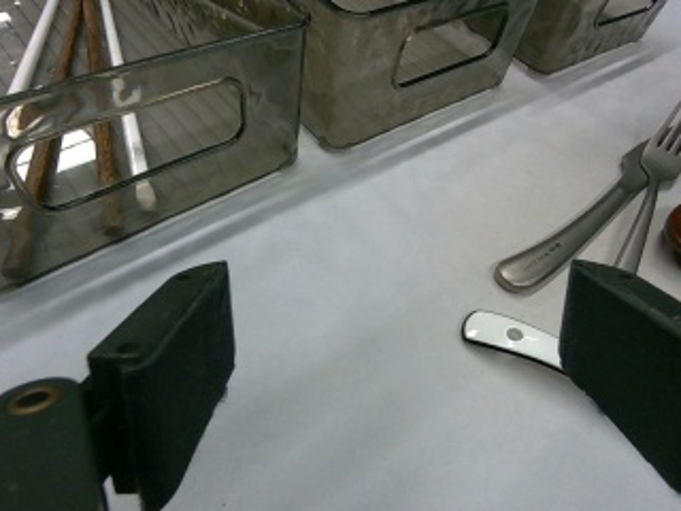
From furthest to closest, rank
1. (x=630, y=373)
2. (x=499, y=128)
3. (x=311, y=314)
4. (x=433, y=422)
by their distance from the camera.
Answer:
(x=499, y=128), (x=311, y=314), (x=433, y=422), (x=630, y=373)

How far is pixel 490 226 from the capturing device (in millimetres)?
233

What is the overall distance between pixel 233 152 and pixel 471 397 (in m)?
0.143

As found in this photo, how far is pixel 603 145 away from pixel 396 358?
20.9 cm

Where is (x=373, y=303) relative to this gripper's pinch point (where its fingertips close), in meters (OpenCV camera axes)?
(0.000, 0.013, 0.086)

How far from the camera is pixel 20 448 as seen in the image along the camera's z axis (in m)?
0.054

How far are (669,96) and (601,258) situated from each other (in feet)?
0.649

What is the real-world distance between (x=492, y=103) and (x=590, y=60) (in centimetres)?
11.9

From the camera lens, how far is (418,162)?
0.255 meters

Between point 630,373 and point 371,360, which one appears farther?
point 371,360

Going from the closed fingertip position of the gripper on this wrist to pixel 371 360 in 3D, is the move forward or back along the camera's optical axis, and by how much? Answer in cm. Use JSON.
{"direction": "forward", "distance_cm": 7.0}

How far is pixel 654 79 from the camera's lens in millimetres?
345

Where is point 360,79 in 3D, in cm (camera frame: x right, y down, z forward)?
(1.0, -8.3, 21.8)

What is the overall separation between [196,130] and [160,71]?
0.084 meters

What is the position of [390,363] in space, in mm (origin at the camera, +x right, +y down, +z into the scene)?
(20, 43, 183)

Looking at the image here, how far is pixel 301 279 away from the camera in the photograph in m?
0.201

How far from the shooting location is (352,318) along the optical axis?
19.3 centimetres

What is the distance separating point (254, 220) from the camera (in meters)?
0.218

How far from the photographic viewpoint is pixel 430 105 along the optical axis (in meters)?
0.271

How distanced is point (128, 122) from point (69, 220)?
0.258 feet

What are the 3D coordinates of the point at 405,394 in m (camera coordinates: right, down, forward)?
(0.025, 0.053, 0.176)

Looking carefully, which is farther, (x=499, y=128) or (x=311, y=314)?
(x=499, y=128)

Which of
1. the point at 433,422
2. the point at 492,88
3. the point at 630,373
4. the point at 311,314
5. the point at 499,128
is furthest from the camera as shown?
the point at 492,88

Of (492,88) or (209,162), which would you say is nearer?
(209,162)

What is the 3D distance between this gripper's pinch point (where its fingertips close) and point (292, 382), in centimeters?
8.0

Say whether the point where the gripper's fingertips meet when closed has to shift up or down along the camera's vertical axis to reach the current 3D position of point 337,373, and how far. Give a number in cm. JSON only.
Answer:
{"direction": "down", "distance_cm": 3.8}

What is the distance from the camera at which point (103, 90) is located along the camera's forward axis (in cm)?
14.9
